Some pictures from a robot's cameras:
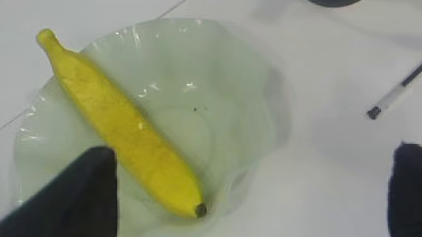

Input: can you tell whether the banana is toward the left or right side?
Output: left
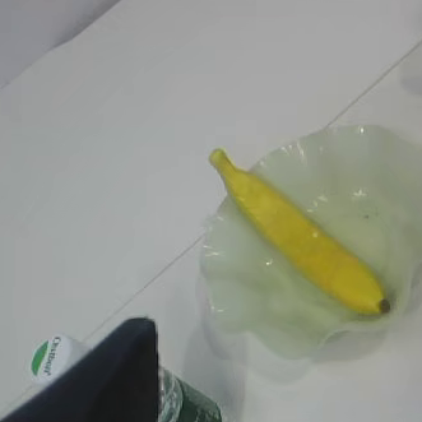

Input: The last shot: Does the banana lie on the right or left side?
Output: right
